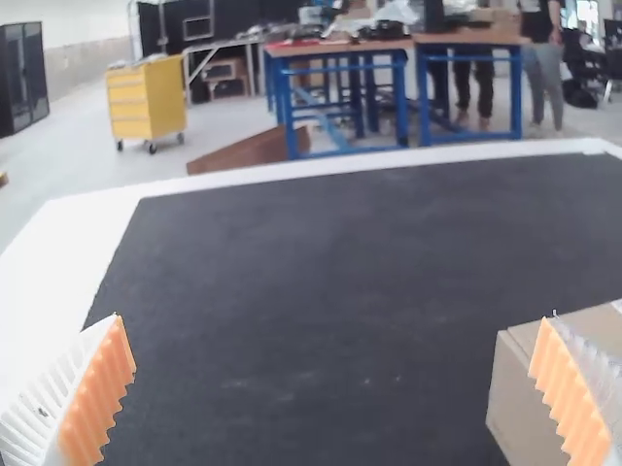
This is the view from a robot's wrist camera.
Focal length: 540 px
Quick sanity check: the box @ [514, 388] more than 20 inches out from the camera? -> No.
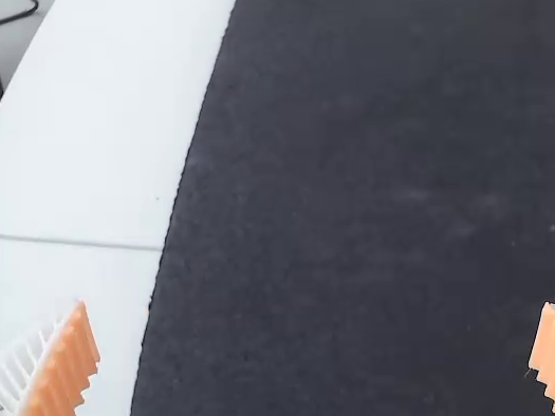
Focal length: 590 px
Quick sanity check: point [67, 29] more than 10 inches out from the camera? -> Yes.
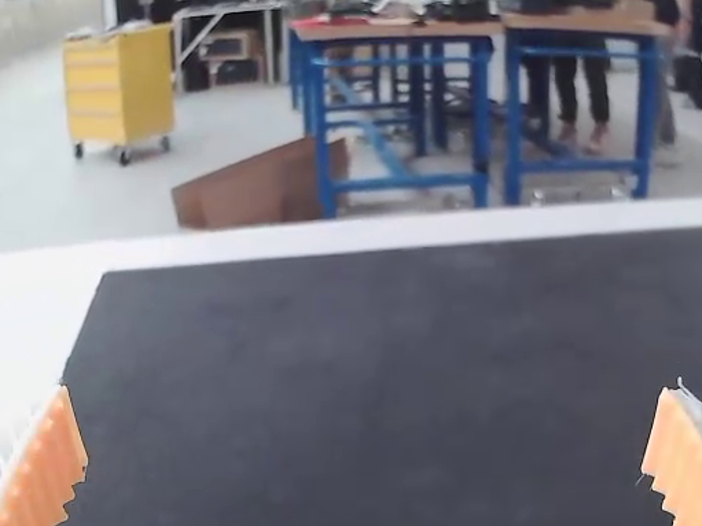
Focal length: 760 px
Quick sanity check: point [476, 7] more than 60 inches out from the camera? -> Yes.
